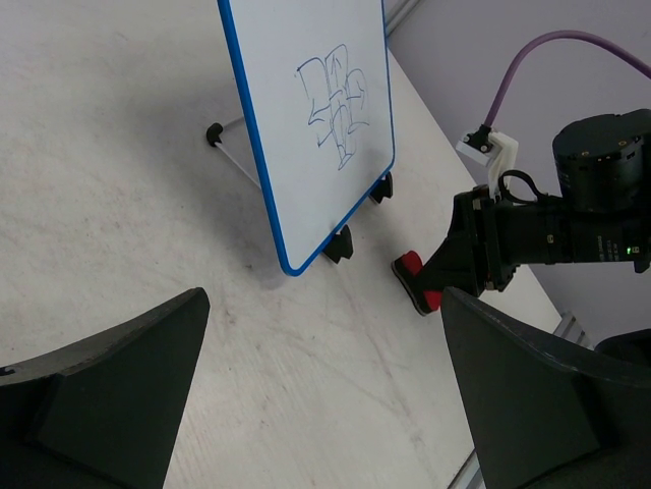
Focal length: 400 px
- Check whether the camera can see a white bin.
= No
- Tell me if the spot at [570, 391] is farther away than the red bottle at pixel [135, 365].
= Red bottle not found
